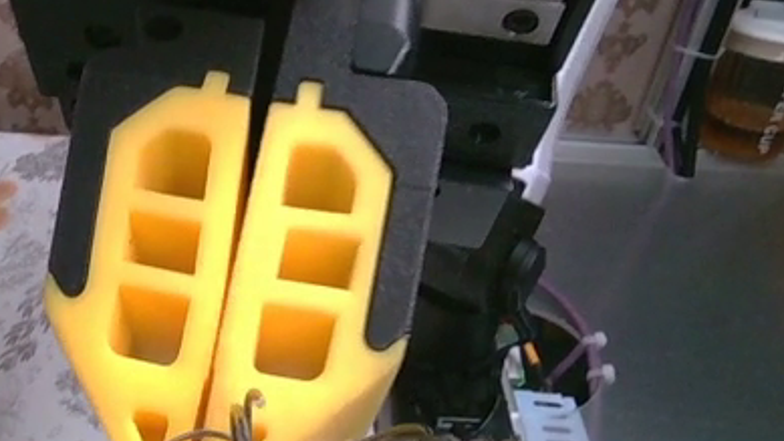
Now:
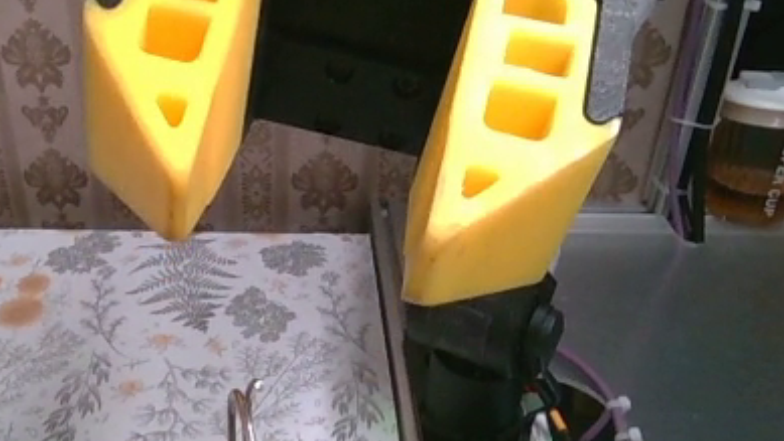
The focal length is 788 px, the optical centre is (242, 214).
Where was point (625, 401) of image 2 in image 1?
[601, 337]
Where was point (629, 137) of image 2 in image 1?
[628, 65]
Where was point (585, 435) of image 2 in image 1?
[557, 369]
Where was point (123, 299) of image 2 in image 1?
hidden
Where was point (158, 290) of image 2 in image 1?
hidden
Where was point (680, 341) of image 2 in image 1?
[661, 278]
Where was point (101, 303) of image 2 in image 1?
hidden
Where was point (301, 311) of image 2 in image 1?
hidden
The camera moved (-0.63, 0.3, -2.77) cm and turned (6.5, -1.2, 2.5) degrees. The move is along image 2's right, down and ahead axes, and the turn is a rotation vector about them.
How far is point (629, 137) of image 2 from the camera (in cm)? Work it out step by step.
In image 1: (628, 65)
Lens distortion: small
Without the rotation = (628, 65) rotated by (-6.5, 1.2, -2.5) degrees = (637, 138)
Disparity in x = 637 − 629 = 8 px, too small to triangulate
Depth ≈ 76.8 cm
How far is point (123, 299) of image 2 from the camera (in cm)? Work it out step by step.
In image 1: hidden, so can't triangulate
Depth ≈ 68.6 cm
